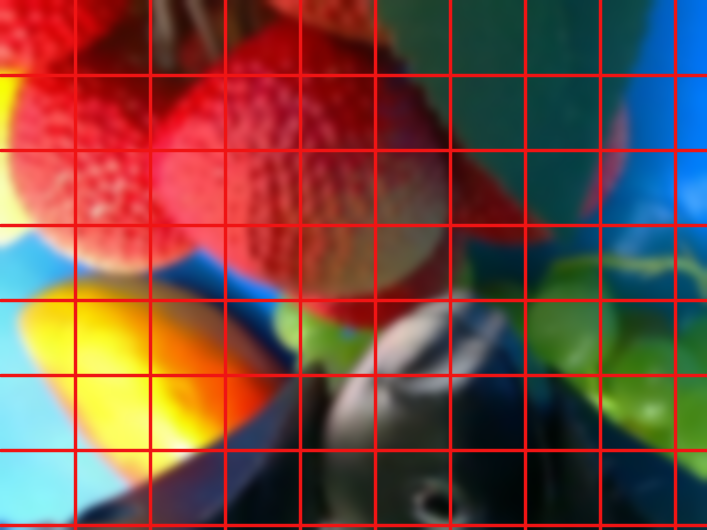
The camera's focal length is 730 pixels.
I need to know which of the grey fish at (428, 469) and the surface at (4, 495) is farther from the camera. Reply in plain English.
The surface at (4, 495) is further away.

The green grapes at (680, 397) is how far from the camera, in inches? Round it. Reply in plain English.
About 6 inches from the camera.

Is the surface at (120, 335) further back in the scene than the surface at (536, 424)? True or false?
True

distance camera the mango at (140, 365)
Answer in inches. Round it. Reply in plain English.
The mango at (140, 365) sits about 8 inches away.

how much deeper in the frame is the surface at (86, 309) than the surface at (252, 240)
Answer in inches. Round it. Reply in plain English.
by 4 inches

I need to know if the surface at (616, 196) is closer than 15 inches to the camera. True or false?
True

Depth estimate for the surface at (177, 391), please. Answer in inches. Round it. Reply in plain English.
I'd estimate 8 inches.

